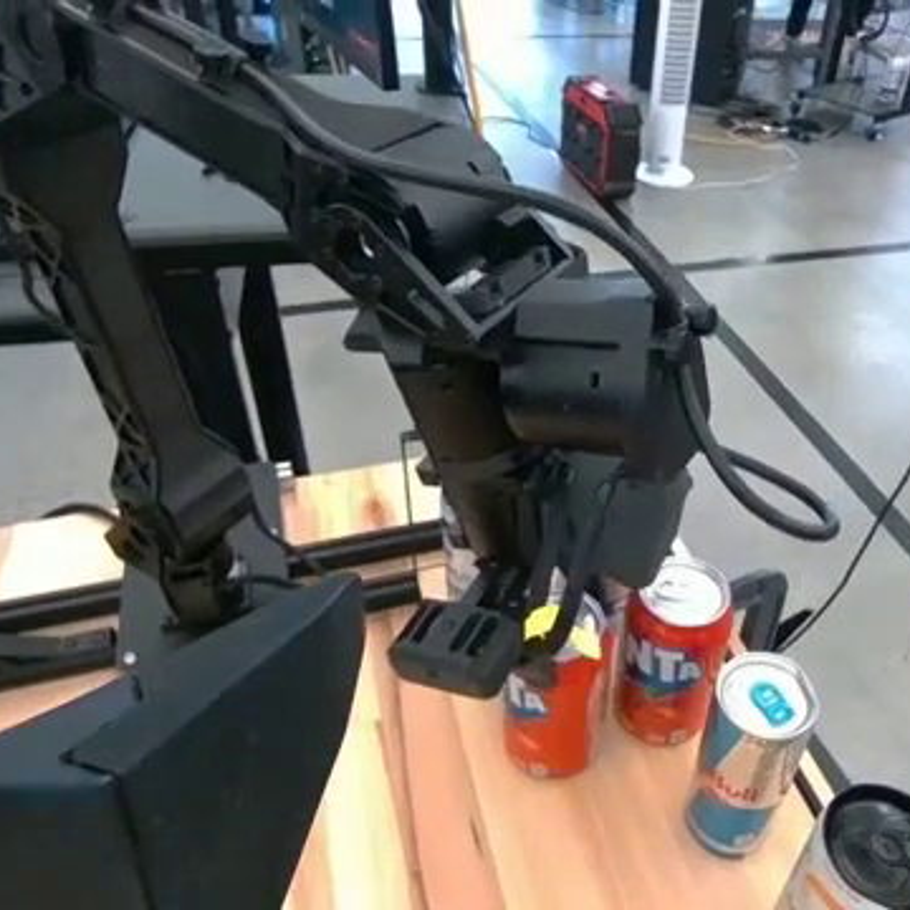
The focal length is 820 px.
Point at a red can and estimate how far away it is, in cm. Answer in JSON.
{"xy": [676, 620], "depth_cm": 47.0}
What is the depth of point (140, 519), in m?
0.534
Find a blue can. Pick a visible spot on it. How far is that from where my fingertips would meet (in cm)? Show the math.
Where the fingertips would meet: pixel (656, 597), depth ≈ 10.9 cm
Blue can: pixel (767, 703), depth ≈ 41.6 cm
Ahead = object depth - fingertip depth = 41.6 - 10.9 = 30.7 cm
Right of the fingertips ≈ 8.6 cm
Down from the fingertips ≈ 10.7 cm
Total distance = sqrt(ahead^2 + right^2 + down^2) = sqrt(30.7^2 + 8.6^2 + 10.7^2) = 33.6 cm
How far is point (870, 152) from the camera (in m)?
4.252
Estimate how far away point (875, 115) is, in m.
4.404
